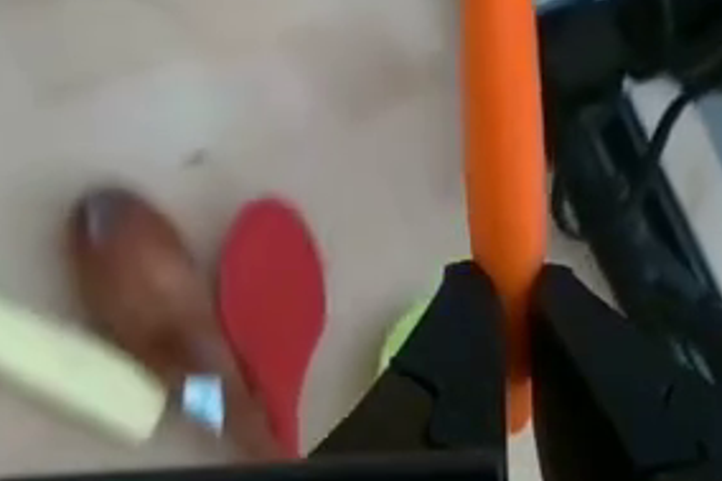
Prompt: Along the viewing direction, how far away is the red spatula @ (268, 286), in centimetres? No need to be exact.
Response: Close to 28 cm.

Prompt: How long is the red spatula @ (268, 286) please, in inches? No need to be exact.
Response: It's 3 in long.

